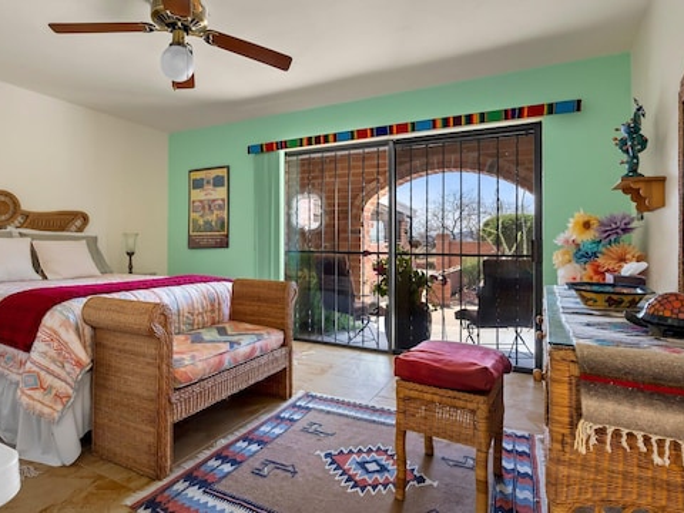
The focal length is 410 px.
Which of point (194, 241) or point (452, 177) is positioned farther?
point (194, 241)

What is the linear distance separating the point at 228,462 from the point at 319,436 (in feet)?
1.71

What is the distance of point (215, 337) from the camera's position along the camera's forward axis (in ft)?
7.74

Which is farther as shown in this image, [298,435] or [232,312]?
[232,312]

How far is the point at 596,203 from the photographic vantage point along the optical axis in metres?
3.27

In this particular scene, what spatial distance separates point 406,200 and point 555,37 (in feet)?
5.29

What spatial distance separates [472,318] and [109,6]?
3.57 metres

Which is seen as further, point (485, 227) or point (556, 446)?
point (485, 227)

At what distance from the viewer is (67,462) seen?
1818 millimetres

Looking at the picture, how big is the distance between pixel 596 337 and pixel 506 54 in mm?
2705

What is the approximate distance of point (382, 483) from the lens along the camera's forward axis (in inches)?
71.9

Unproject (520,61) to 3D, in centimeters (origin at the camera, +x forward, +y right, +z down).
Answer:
(328, 134, -148)

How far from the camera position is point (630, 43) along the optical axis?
3038 mm

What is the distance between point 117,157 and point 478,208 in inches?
149

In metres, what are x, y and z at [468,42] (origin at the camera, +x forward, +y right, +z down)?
(2.94, 0.85, -1.48)

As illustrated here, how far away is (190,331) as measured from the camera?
249 centimetres

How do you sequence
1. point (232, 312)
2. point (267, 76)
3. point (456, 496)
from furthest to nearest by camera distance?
point (267, 76)
point (232, 312)
point (456, 496)

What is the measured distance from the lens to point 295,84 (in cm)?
361

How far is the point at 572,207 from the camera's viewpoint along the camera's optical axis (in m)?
3.33

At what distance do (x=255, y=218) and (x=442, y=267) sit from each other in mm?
2009

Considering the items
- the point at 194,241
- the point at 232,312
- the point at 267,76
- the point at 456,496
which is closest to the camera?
the point at 456,496

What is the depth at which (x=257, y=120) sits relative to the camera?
14.6 feet

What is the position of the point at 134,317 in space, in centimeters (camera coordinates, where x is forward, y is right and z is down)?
(171, -91, 26)
